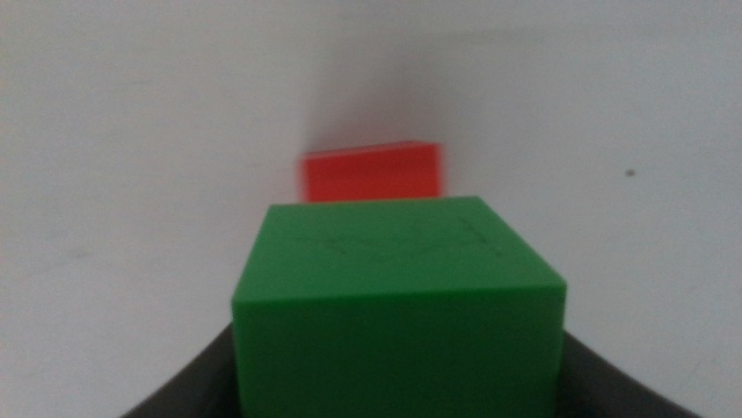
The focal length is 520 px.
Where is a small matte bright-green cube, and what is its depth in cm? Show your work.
Pixel: (399, 303)
Edge pixels: (232, 307), (564, 307)
Apparent span = 564 - 232 = 332 px
Actual span: about 5.7 cm
Depth = focal length * actual span / apparent span = 520 * 5.7 / 332 = 8.9 cm
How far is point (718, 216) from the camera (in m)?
0.249
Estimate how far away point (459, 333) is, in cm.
9.0
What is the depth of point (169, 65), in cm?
21.5
